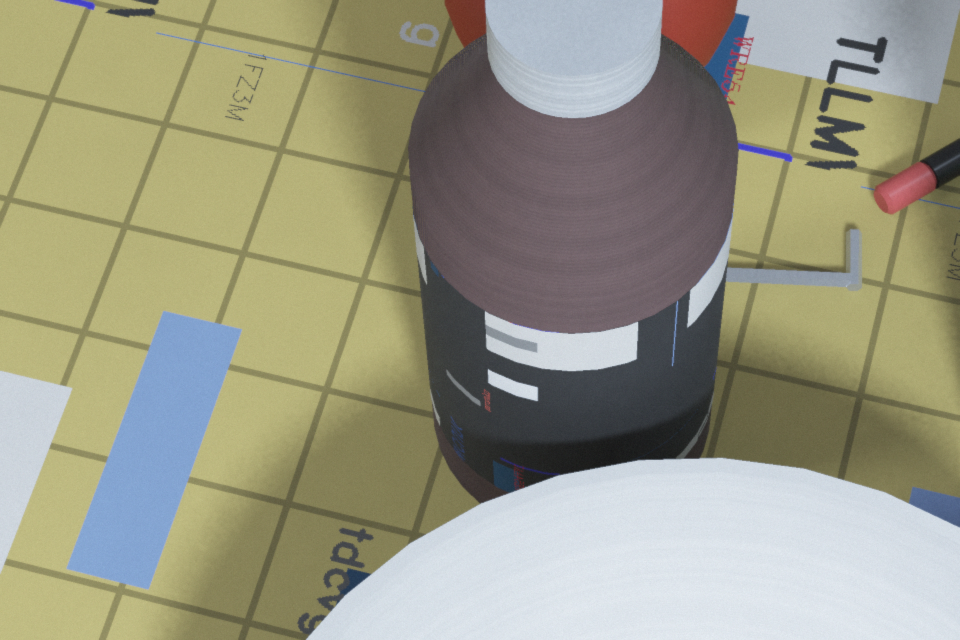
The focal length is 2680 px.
- If I'm looking through this camera, how far away is the point at (758,528)?
- 53.0 centimetres
- Under 41 centimetres from the camera, the point at (918,574)?
- No
- Hey, which is nearer the camera, the point at (720,383) or the bottle at (571,242)?
- The bottle at (571,242)
- Compared with the hex key at (810,277), is the point at (542,382) farther from the camera?
- No
- Report the depth value at the point at (744,543).
- 53.3 centimetres
- Find the distance between the point at (746,514) and the camera.
- 52.8 centimetres
- What is the true 3D distance from the bottle at (571,242) to the hex key at (810,277)?
- 13.7 centimetres
